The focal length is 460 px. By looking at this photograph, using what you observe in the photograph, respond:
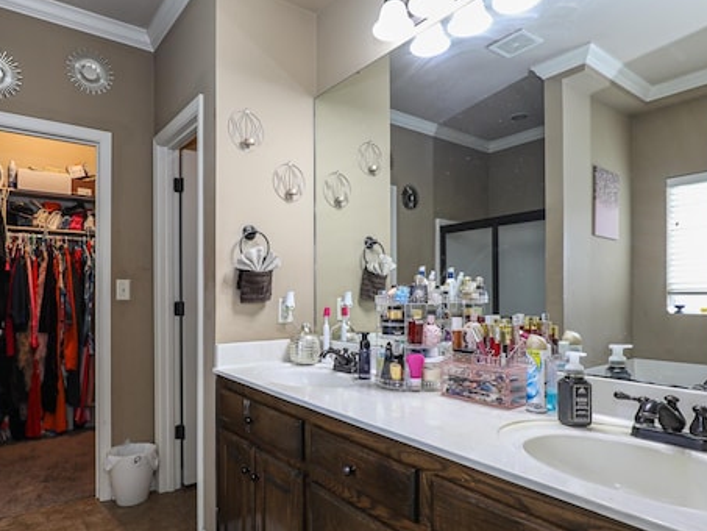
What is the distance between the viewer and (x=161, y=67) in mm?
2665

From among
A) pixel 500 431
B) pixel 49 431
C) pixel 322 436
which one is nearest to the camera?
pixel 500 431

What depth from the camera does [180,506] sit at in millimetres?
2394

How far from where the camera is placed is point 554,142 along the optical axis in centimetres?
158

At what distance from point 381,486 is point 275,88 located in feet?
6.03

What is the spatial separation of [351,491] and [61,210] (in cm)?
366

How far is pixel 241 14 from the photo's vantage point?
2.13 metres

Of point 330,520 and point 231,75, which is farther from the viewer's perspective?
point 231,75

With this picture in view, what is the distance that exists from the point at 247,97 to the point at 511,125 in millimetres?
1147

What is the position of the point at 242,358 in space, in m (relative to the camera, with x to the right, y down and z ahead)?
(-0.50, 0.42, 2.02)

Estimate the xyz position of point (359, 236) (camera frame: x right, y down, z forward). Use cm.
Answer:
(2, -13, 225)

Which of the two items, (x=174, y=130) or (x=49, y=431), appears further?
(x=49, y=431)

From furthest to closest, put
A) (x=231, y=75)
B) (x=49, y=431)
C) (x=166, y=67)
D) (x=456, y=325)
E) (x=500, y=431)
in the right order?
(x=49, y=431) → (x=166, y=67) → (x=231, y=75) → (x=456, y=325) → (x=500, y=431)

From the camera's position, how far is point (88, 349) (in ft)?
11.6

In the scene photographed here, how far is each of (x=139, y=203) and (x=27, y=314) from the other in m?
1.54

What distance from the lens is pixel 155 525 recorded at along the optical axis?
218 cm

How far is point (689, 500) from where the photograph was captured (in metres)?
1.01

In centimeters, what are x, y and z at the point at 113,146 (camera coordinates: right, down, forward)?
(-140, -69, 258)

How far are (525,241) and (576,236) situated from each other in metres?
0.17

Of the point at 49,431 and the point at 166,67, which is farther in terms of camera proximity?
the point at 49,431

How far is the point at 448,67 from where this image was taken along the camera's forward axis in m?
1.94

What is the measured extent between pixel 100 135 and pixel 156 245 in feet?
2.27

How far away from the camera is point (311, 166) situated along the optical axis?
7.68 ft
